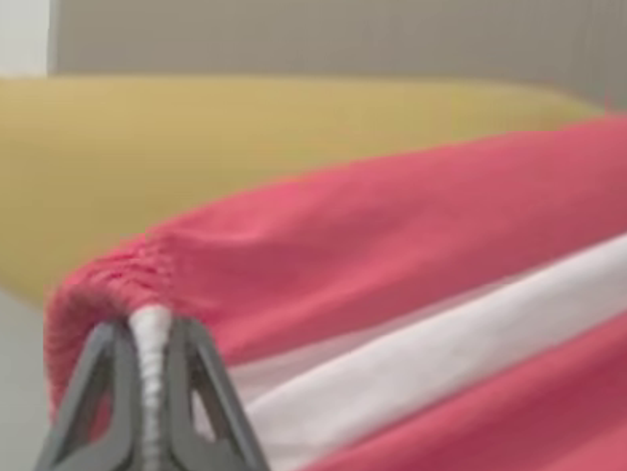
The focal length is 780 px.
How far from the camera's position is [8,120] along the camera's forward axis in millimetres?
1244

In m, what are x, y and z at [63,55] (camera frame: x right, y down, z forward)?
(-0.555, -0.408, 1.702)

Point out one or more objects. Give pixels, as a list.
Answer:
- red garment [607,422]

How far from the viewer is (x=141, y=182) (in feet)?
3.12

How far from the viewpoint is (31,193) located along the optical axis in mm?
1158

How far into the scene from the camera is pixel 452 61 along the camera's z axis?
1.05m

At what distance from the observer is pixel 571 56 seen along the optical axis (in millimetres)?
945

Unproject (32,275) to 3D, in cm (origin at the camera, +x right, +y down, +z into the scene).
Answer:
(-42.8, 6.0, 114.9)

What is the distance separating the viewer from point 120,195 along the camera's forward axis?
982 millimetres

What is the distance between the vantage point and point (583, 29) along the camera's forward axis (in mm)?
940

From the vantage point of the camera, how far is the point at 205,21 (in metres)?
1.37
